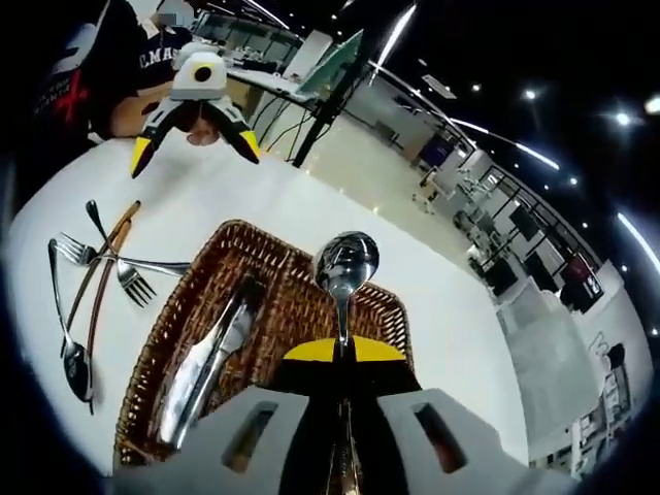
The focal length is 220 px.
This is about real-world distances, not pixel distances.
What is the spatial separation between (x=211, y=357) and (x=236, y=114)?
10.38 inches

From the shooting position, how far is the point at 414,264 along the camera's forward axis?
1.661 ft

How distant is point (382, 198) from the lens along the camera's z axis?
9.363ft

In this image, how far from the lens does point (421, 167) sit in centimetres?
503.9

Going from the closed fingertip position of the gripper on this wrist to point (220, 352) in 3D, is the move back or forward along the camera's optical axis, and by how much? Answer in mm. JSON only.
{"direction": "forward", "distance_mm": 34}

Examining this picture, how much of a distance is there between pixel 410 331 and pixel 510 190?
18.482ft

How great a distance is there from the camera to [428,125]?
4.57 m

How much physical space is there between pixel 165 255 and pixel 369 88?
18.487 feet

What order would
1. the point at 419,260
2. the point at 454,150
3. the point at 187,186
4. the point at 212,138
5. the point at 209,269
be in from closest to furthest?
the point at 209,269
the point at 212,138
the point at 187,186
the point at 419,260
the point at 454,150

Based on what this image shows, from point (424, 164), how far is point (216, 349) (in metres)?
5.68

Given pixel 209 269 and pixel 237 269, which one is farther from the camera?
pixel 237 269

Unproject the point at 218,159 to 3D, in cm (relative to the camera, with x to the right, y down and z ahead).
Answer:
(-25.3, -16.7, 37.5)

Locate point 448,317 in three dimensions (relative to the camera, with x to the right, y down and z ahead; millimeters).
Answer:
(240, 172, 430)

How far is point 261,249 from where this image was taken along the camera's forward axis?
9.74 inches

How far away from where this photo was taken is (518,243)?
338.0 centimetres

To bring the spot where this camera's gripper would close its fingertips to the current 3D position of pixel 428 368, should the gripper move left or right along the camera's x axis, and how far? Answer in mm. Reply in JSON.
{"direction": "right", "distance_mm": 131}

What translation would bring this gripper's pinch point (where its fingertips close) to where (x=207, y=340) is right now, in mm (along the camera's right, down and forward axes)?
(-136, 38, 32)

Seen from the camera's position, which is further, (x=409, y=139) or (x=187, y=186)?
(x=409, y=139)

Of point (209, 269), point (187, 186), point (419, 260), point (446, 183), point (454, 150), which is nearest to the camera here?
point (209, 269)

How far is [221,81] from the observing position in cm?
18.3

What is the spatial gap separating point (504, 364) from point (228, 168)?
87.0 centimetres

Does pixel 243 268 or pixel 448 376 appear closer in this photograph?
pixel 243 268

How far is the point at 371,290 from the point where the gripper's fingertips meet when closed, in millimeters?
156

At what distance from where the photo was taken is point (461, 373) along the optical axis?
0.32 m

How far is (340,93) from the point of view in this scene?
1.844ft

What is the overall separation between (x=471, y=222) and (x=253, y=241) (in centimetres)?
527.3

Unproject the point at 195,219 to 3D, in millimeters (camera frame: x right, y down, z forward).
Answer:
(-205, -30, 257)
